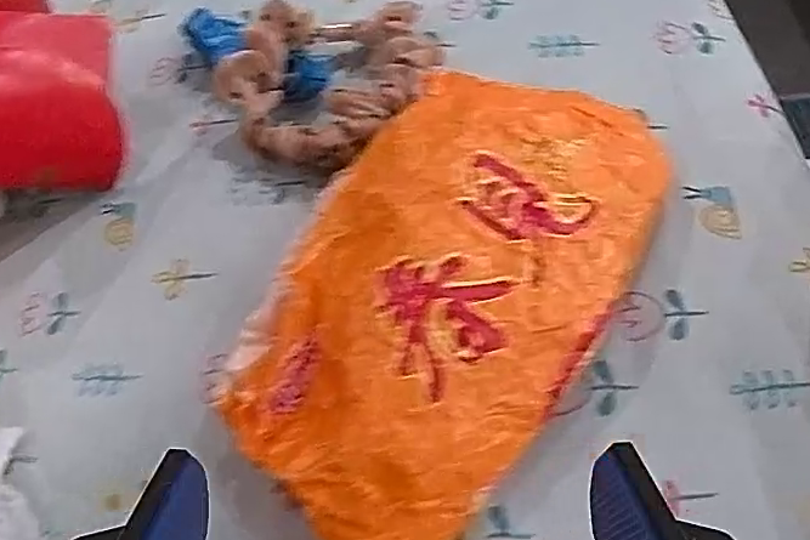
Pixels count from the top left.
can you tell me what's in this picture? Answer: a crinkly orange packet with dark pink writing lies on a light patterned cloth, with a lumpy tan ring-shaped item with blue bits and something red behind it, and two dark gripper fingers at the bottom edge.
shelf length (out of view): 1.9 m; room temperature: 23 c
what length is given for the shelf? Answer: 1.9 m
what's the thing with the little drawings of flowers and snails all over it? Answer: it's a light-coloured patterned cloth or cover spread over the surface.
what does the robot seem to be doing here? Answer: it looks like the open gripper is moving in to pick something up from the table.
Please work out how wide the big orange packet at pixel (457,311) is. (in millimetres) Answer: 82 mm
